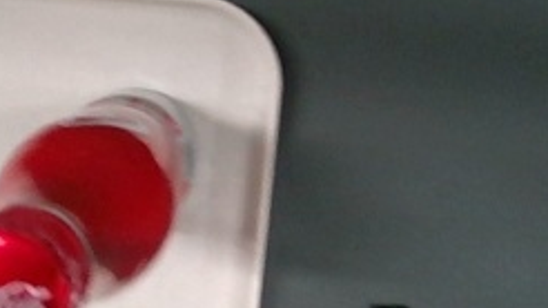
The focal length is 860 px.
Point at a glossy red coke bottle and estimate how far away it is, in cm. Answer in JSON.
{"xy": [90, 190], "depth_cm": 21.8}
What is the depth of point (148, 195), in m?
0.235
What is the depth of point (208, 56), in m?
0.349
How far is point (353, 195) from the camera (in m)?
0.348
